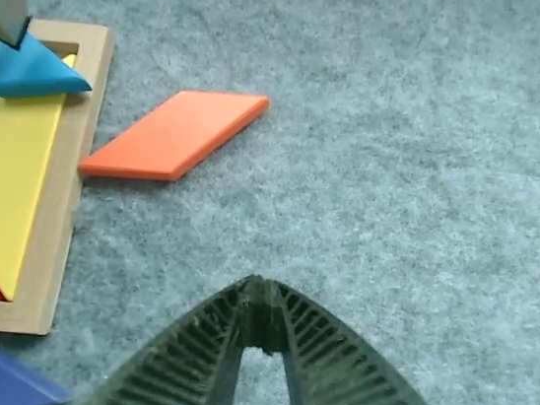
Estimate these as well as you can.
From the viewpoint of this photo, the orange parallelogram @ (173,134) is 6.7 inches away.
The point at (490,31) is at a depth of 7.7 inches.
The camera depth at the point at (410,276) is 6.4 inches.
Seen from the camera, the point at (95,298) lies at a depth of 6.4 inches.
Relative to the camera, the point at (331,258) sits at a depth of 6.5 inches.
